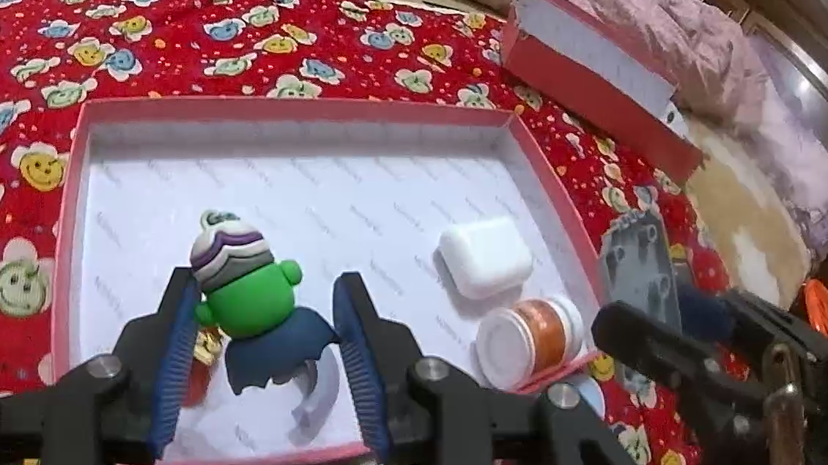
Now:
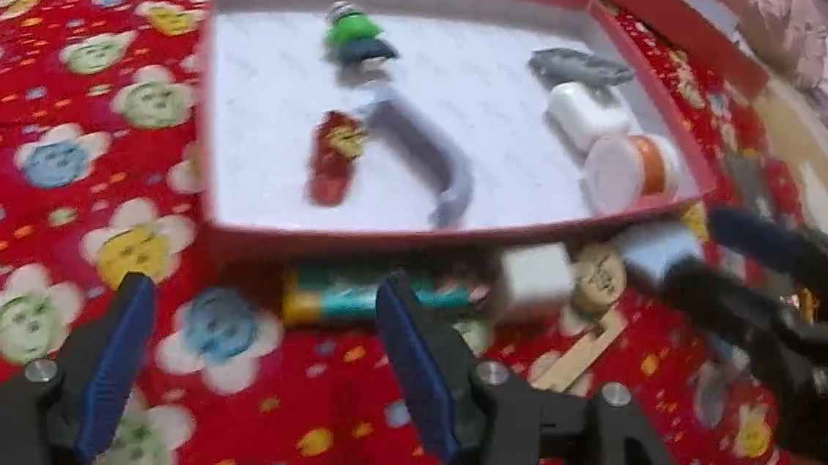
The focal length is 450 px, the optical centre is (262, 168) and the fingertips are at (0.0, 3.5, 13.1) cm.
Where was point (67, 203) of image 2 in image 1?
out of view
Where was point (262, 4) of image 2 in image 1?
[139, 149]
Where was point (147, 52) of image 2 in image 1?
[14, 219]
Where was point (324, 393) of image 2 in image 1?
out of view
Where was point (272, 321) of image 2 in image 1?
out of view
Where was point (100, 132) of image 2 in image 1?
out of view
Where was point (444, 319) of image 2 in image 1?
out of view
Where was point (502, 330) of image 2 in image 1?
out of view
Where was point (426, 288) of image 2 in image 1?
out of view
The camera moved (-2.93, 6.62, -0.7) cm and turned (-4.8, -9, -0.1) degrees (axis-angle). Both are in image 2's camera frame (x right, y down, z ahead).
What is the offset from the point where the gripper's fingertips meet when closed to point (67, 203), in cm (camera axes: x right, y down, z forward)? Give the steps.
Same point in image 1: out of view, so can't triangulate
Depth ≈ 17.1 cm
Right of the camera ≈ -8.0 cm
Down from the camera ≈ 1.4 cm
From the fingertips = (right, down, depth) - fingertips = (-8.0, 1.4, 17.1) - (0.0, 3.5, 13.1) = (-8.0, -2.1, 4.0) cm
Would the fingertips close on that exact spot? no
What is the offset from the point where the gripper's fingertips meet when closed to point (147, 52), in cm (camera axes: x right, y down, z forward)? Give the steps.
Same point in image 1: (14, 219)
Lens distortion: too large to triangulate
Depth ≈ 22.5 cm
Right of the camera ≈ -6.0 cm
Down from the camera ≈ -6.1 cm
From the fingertips = (right, down, depth) - fingertips = (-6.0, -6.1, 22.5) - (0.0, 3.5, 13.1) = (-6.0, -9.6, 9.4) cm
Would the fingertips close on that exact spot? no
